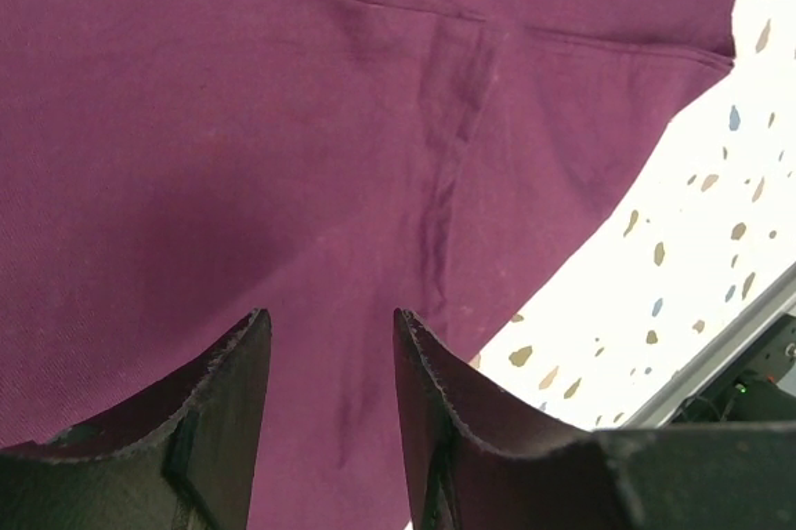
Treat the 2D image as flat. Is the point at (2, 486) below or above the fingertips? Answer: Below.
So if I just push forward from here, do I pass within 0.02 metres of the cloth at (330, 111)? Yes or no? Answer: No.
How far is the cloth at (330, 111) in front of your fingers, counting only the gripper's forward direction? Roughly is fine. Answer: Around 5 centimetres.
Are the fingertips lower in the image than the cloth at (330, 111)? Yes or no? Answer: Yes.
